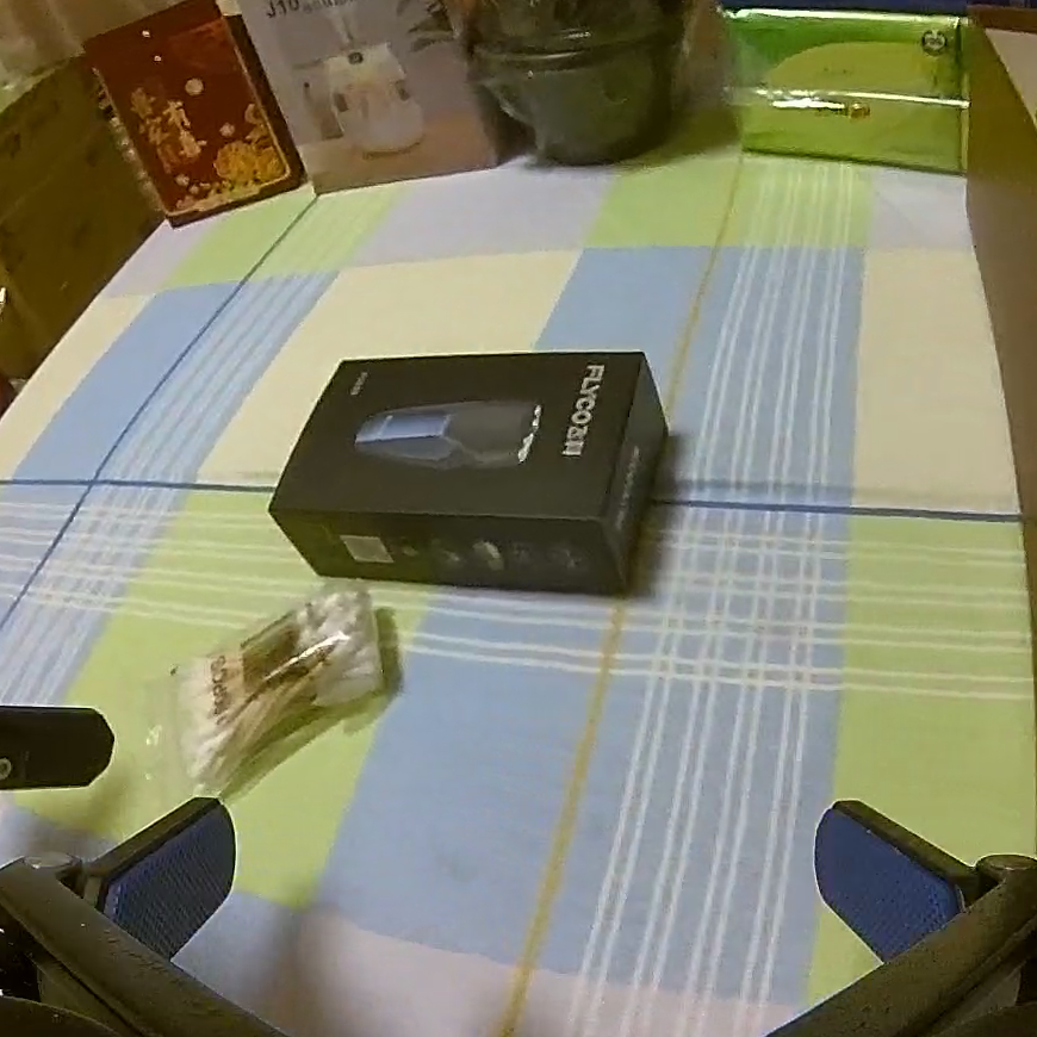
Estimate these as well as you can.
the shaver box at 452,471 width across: 8.7cm
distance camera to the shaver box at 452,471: 30.1cm
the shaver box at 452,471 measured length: 13.4cm
